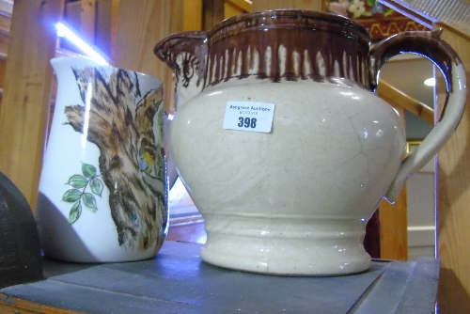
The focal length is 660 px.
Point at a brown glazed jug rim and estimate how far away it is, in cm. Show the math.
Pixel: (295, 14)
Endpoints: (214, 25), (367, 29)
Apparent span = √((367 - 214)² + (29 - 25)²) = 153 px
Physical span ≈ 11.8 cm
Depth = focal length · physical span / apparent span = 660 · 11.8 / 153 = 50.9 cm
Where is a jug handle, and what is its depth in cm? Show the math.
Pixel: (452, 95)
Endpoints: (396, 198), (424, 31)
Apparent span = √((424 - 396)² + (198 - 31)²) = 169 px
Physical span ≈ 13.6 cm
Depth = focal length · physical span / apparent span = 660 · 13.6 / 169 = 53.1 cm
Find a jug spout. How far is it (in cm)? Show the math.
Pixel: (185, 62)
Endpoints: (182, 32), (188, 99)
Apparent span = √((188 - 182)² + (99 - 32)²) = 67 px
Physical span ≈ 5.7 cm
Depth = focal length · physical span / apparent span = 660 · 5.7 / 67 = 56.1 cm
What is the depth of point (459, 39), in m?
0.625
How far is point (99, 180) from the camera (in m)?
0.511
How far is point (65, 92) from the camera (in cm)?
52.0
